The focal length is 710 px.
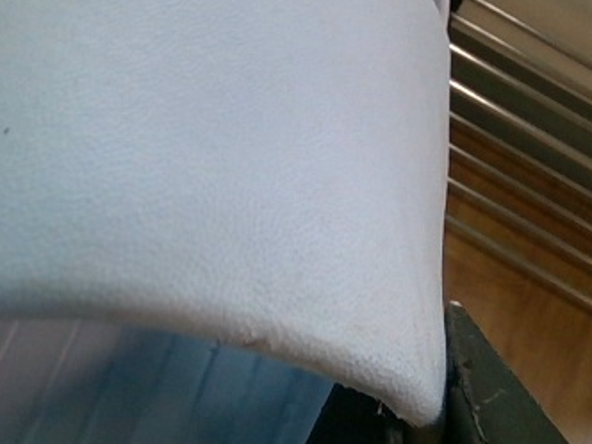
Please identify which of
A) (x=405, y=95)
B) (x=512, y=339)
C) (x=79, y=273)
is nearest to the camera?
(x=79, y=273)

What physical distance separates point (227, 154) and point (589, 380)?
0.744 m

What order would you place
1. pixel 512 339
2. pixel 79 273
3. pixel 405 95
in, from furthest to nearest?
pixel 512 339, pixel 405 95, pixel 79 273

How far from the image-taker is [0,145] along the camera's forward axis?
0.207 feet

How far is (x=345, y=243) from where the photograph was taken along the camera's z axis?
71 millimetres

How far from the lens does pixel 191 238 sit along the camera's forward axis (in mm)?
62

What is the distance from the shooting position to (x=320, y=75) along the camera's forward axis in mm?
78

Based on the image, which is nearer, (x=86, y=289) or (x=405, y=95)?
(x=86, y=289)

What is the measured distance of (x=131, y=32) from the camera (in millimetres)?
69

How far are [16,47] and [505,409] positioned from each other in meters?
0.060

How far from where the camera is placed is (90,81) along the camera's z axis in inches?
2.58

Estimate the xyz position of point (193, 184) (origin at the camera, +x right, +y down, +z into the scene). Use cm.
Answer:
(-0.9, -0.3, 6.3)

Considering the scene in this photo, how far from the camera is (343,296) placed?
69 millimetres

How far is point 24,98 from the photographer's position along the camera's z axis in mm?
65

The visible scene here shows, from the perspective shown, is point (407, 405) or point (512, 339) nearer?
point (407, 405)

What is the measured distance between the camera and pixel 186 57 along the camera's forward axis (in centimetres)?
6.9

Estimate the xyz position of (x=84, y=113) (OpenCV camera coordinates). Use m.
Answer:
(-0.019, -0.010, 0.064)

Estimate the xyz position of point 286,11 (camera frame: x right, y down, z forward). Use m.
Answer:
(-0.001, -0.024, 0.079)

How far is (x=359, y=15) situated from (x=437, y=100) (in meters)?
0.023

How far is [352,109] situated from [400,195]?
1.2 centimetres

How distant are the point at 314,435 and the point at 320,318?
1.2cm

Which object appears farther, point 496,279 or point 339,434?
point 496,279
